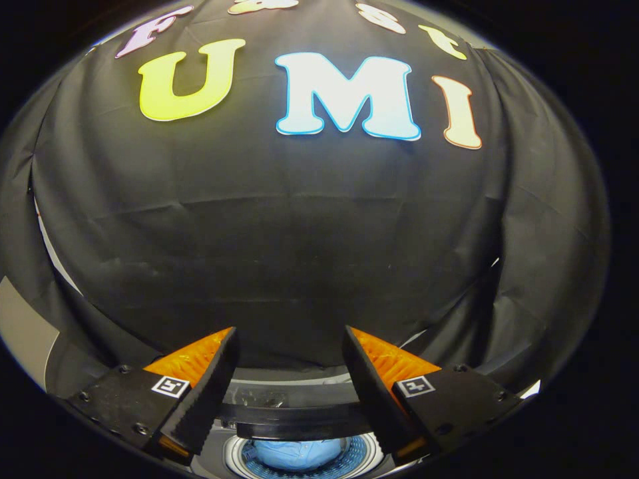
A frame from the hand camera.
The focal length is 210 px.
Is the distance from the camera to the surface at (372, 320) greater than the distance to the surface at (322, 249)? True or false? true
Distance, the surface at (130, 232) to the surface at (322, 249)? Roughly is fine. 59 cm
How much distance separates the camera from the surface at (130, 232)? Roughly is fine. 46 cm
the depth at the surface at (202, 159)? Roughly is fine. 44 cm
Between the surface at (423, 120) and the surface at (289, 291), how far is it? Roughly is fine. 68 cm
